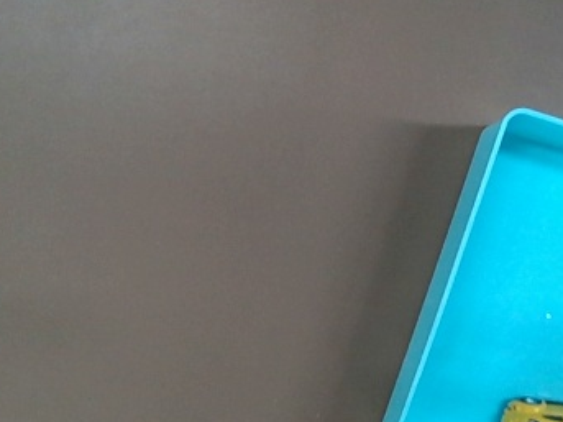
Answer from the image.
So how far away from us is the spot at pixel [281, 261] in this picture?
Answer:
roughly 22.6 inches
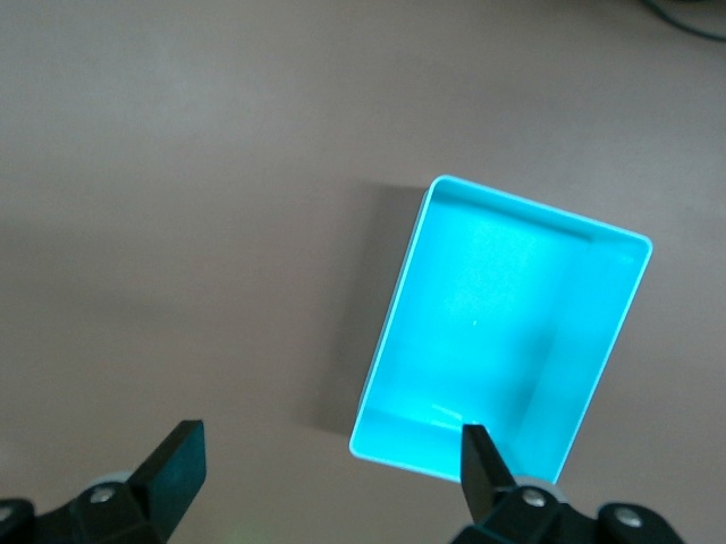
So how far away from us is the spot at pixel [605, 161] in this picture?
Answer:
roughly 20.8 inches
